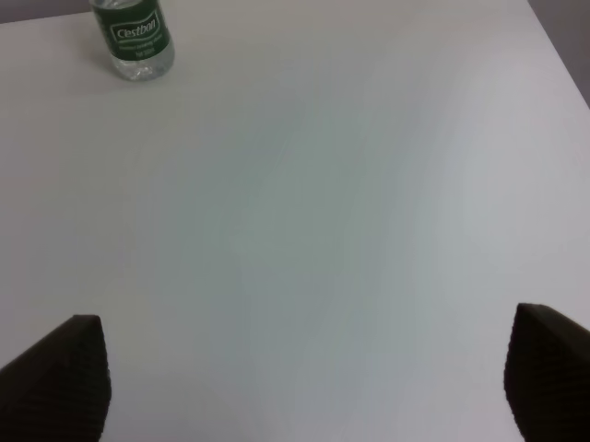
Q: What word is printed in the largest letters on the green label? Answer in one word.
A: C'estbon
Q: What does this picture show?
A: A mostly empty pale tabletop with part of a green-labelled bottle at the top left and two dark gripper fingers at the lower edges.
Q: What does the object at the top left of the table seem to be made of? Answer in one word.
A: Plastic
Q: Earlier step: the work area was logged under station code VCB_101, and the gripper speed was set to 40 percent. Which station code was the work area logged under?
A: The work area was logged under station code VCB_101.
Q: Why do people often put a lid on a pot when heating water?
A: A lid keeps the heat in, so the water boils sooner.
Q: to get to the bottle seen at (135, 40), which way does the gripper go and how far on each axis
In m, please. Answer in JSON. Positive means right and up and forward.
A: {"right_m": -0.120, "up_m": 0.033, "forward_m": 0.376}
